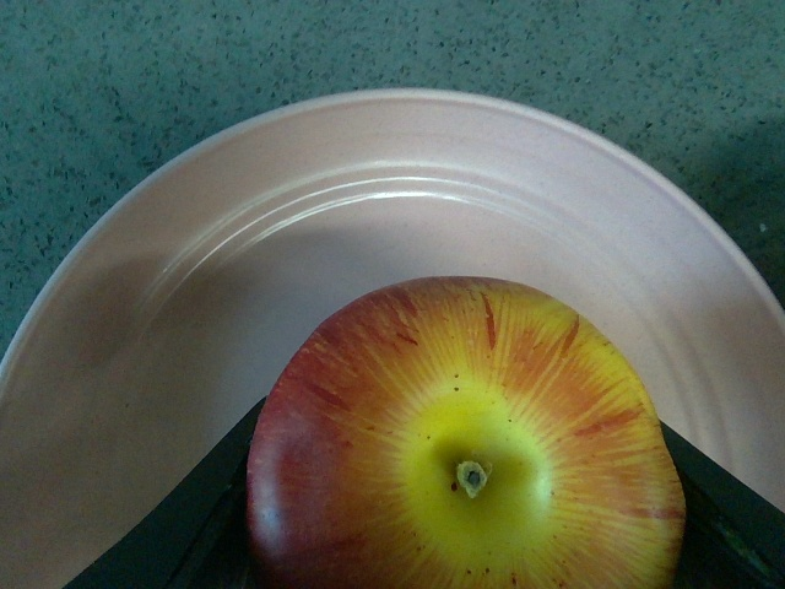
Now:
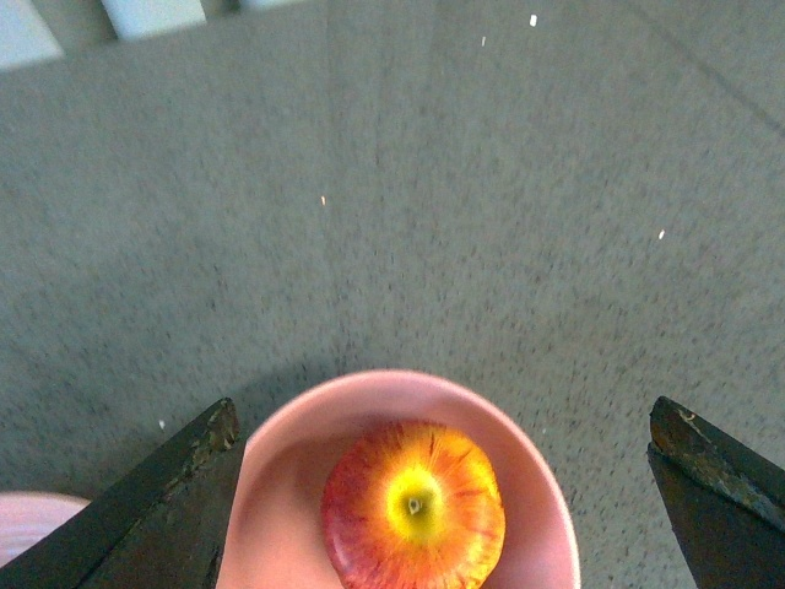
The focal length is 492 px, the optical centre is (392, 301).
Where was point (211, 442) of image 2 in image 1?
on the gripper
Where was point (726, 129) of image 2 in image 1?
out of view
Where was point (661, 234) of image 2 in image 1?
out of view
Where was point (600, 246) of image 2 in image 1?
out of view
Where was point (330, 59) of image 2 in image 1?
out of view
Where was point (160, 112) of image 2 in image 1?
out of view
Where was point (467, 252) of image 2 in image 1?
out of view
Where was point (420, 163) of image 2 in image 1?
out of view
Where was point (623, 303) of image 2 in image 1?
out of view
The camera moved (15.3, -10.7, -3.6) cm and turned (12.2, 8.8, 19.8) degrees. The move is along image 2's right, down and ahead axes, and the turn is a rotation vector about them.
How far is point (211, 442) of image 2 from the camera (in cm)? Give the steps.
Same point in image 1: it moves with the camera, so can't triangulate
Depth ≈ 8.5 cm
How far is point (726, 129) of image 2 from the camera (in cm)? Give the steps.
Same point in image 1: out of view, so can't triangulate
Depth ≈ 38.0 cm
